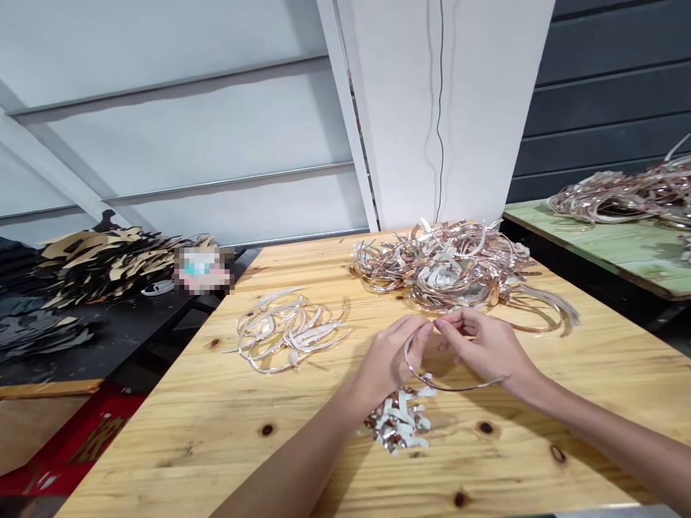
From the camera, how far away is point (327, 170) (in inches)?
29.06

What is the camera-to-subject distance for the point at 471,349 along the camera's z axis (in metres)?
0.243

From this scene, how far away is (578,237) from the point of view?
532mm

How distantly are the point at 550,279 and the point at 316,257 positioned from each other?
597mm

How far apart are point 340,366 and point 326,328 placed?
91 mm

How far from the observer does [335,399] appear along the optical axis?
27.0cm

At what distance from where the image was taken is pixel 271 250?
0.836m

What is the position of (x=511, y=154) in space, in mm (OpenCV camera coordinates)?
(481, -409, 624)

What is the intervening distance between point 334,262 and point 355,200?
0.302 m

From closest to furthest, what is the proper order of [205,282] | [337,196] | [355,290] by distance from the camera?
[355,290] → [205,282] → [337,196]

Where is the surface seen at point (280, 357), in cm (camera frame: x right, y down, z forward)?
(-11.0, 22.6, 40.0)

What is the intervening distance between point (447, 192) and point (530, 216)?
28.2 cm

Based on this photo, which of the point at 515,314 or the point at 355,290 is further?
the point at 355,290

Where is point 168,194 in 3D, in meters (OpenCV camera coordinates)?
(-0.620, -0.303, 0.857)

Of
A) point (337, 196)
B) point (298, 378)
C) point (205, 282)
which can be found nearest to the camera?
point (298, 378)

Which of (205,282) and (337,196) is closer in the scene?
(205,282)

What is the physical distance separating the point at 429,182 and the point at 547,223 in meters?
0.383

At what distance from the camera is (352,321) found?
0.440 m

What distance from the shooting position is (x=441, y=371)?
34.7 cm

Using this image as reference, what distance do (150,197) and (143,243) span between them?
0.784ft

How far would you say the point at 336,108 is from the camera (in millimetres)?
578

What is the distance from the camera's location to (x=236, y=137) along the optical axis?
72.2 cm
